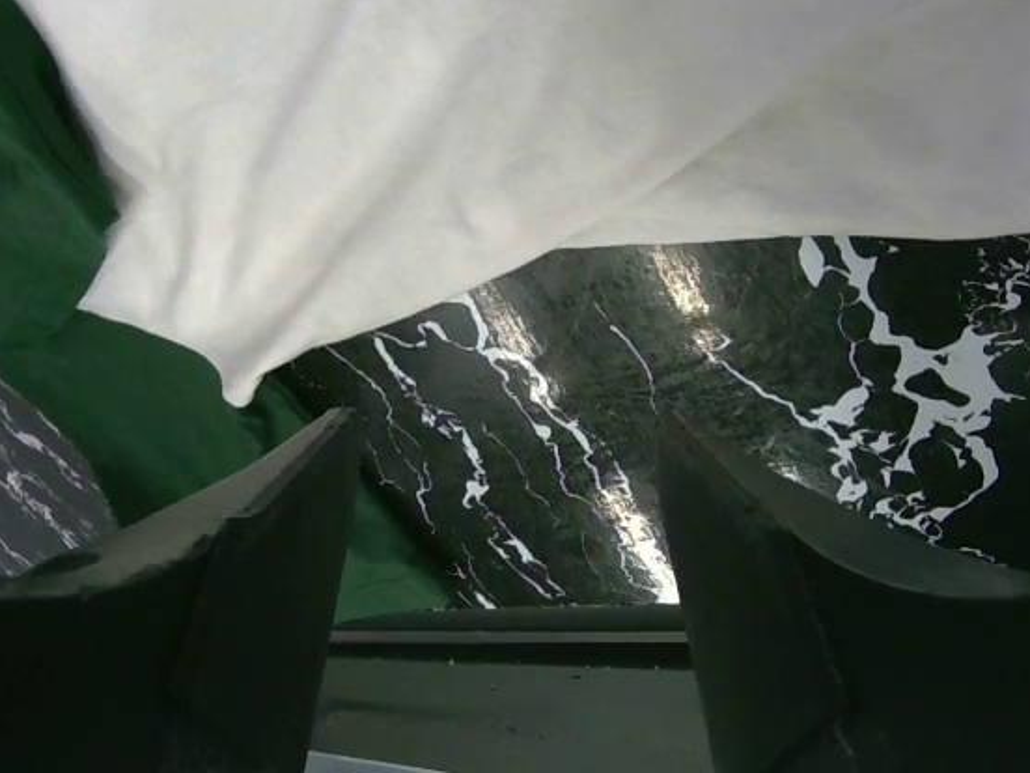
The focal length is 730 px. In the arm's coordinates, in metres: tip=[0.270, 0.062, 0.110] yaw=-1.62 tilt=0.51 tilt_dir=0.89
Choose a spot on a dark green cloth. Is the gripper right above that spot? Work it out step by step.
Dark green cloth: at (10, 195)
Spot straight below the gripper: (638, 238)
Gap right in the image ≈ -0.259 m
Gap up in the image ≈ -0.017 m, after correcting for the viewing angle (in raw pixels, the point is above the landing spot)
Image right, in the arm's axes = (cos(yaw), sin(yaw)) = (cos(-1.62), sin(-1.62)) = (-0.049, -0.999)
Image up, in the arm's axes = (-sin(yaw), cos(yaw)) = (0.999, -0.049)
Move = gap right × image right + gap up × image up = -0.259 × (-0.049, -0.999) + (-0.017) × (0.999, -0.049) = (-0.004, 0.260) m
New position = tip + move = (0.270, 0.062) + (-0.004, 0.260) = (0.266, 0.322) m
Length of the move = √((-0.004)² + 0.260²) = 0.260 m
Lined up (within 0.02 m)? 0.260 ≥ 0.02, so no
